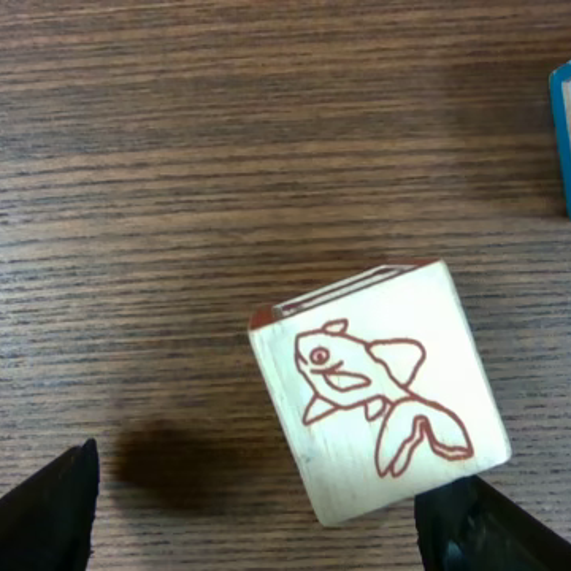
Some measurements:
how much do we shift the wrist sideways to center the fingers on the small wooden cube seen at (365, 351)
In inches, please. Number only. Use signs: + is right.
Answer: 0.6
